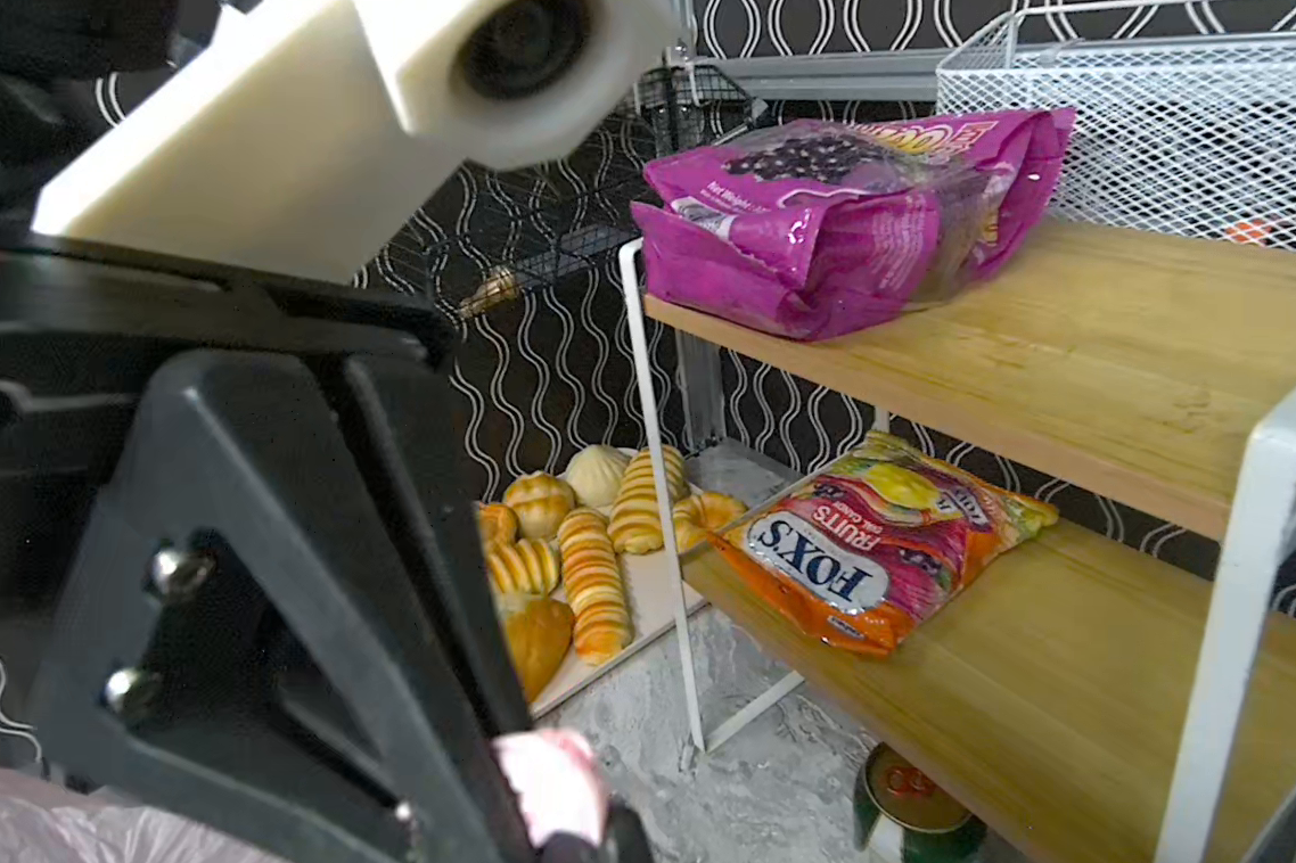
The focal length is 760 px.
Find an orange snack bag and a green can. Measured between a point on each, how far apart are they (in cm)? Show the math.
Orange snack bag: at (880, 535), depth ≈ 43.6 cm
Green can: at (919, 839), depth ≈ 37.1 cm
Gap in the image plane ≈ 13.0 cm
Depth gap = 43.6 − 37.1 = 6.5 cm
Straight-line distance = √(gap in the image plane² + depth gap²) = √(13.0² + 6.5²) = 14.5 cm
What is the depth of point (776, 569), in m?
0.451
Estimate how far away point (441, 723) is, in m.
0.096
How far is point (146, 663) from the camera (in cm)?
10.8
